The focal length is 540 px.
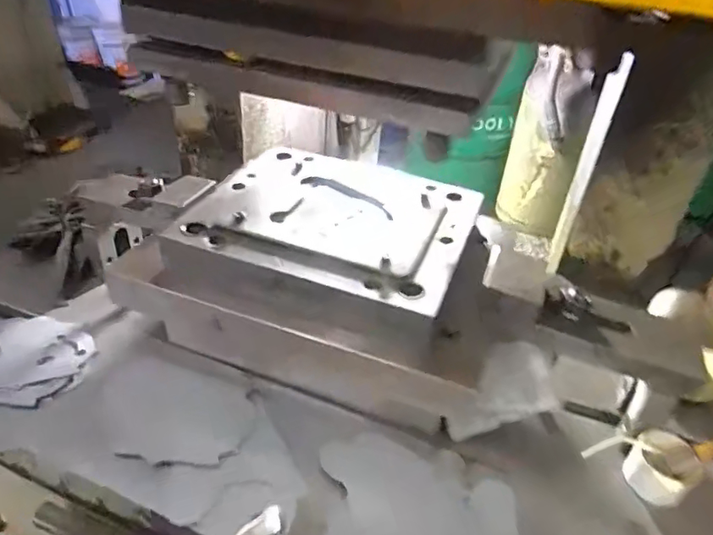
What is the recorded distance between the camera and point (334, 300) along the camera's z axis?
0.563 meters

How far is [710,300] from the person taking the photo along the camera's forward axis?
73.3cm

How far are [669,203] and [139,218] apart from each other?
78.9 centimetres

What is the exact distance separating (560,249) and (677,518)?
471mm

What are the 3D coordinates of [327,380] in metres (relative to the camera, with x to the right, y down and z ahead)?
(-0.035, 0.137, 0.658)

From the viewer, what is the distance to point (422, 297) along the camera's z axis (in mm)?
547

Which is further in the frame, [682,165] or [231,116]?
[231,116]

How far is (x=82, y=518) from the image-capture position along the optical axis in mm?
763

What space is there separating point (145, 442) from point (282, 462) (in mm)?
155

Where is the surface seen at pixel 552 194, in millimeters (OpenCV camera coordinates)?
(592, -221, 1636)

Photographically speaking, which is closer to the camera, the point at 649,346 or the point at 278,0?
the point at 278,0

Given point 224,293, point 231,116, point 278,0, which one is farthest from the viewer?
point 231,116

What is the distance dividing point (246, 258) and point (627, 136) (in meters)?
0.618

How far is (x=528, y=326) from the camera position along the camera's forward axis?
62.3 centimetres

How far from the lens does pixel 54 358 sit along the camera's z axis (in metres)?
0.696

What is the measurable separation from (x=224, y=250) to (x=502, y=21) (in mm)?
367

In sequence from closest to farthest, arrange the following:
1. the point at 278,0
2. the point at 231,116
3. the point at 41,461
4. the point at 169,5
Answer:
the point at 278,0, the point at 169,5, the point at 41,461, the point at 231,116

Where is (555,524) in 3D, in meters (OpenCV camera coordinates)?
(0.208, 0.268, 0.565)

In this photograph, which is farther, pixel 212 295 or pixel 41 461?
pixel 41 461

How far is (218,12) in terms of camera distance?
427 mm

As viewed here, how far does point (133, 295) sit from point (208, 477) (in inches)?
8.94

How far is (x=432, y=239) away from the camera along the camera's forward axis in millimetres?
634

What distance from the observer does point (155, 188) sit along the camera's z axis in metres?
0.758
